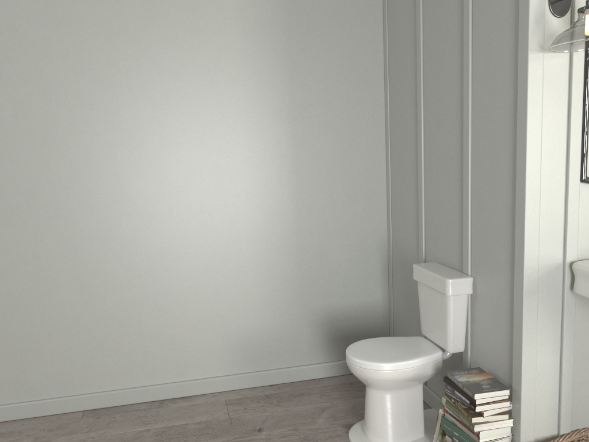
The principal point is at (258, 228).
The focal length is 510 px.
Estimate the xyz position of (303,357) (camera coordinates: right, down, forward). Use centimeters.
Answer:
(26, 76, 301)

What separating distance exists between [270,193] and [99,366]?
53.0 inches

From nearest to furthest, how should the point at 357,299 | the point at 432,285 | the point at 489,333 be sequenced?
the point at 489,333, the point at 432,285, the point at 357,299

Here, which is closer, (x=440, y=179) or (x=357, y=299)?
(x=440, y=179)

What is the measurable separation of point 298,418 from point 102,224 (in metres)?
1.43

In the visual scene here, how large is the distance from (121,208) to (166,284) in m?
0.48

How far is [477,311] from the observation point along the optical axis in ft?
7.11

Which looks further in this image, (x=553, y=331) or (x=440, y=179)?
(x=440, y=179)

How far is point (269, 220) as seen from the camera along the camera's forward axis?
9.38ft

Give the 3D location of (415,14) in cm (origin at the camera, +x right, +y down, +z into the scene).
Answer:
(76, -105, 248)

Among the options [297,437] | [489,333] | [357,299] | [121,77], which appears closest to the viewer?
[489,333]

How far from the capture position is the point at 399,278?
2903mm

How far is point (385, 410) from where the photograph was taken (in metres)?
2.28

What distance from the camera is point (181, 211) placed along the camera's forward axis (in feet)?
9.08

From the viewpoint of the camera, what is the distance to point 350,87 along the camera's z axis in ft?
9.30

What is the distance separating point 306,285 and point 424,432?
0.98 m

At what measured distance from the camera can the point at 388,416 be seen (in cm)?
228

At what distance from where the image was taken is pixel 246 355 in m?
2.95

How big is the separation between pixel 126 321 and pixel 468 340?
1.74 m

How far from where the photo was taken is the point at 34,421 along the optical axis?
2728mm

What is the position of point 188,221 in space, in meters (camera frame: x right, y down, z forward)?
(-0.38, -0.04, 2.78)

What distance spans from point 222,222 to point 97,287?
0.76m

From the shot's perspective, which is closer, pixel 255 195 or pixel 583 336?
pixel 583 336
